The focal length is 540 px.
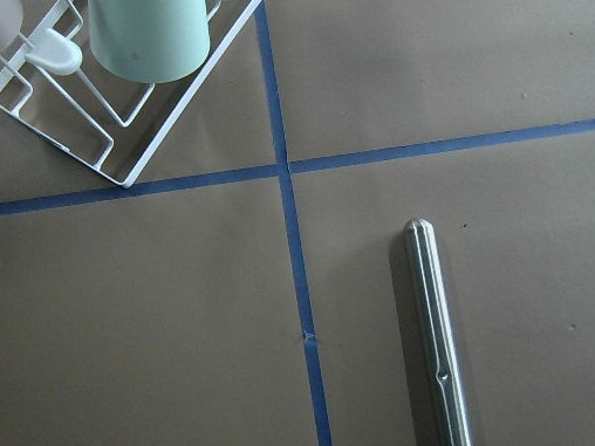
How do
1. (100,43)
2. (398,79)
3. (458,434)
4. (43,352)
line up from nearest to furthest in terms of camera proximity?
(100,43) → (458,434) → (43,352) → (398,79)

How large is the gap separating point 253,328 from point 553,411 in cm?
23.9

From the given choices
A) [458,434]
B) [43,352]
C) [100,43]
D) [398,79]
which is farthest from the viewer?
[398,79]

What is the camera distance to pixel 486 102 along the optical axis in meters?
0.445

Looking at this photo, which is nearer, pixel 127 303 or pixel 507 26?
pixel 127 303

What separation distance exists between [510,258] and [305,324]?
17.1 centimetres

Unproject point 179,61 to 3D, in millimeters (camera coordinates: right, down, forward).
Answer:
(-73, -100, 340)

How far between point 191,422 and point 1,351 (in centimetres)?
15.1

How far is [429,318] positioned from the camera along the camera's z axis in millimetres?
405

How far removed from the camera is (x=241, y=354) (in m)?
0.416

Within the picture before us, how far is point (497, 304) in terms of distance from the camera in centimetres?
42.3

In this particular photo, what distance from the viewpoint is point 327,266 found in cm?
42.6

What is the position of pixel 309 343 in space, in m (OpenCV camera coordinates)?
(0.010, 0.092, 0.418)

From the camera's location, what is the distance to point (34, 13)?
446 mm

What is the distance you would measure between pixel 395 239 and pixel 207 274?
0.149m

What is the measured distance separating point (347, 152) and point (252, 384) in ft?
0.640

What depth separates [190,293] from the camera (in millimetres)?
422

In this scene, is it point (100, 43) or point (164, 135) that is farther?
point (164, 135)

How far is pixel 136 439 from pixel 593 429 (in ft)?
1.135

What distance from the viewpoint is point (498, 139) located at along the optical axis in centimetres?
44.1

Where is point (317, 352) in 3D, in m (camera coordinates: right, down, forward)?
(0.016, 0.099, 0.417)

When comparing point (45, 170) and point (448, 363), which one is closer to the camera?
point (448, 363)

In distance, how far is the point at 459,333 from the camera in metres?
0.420
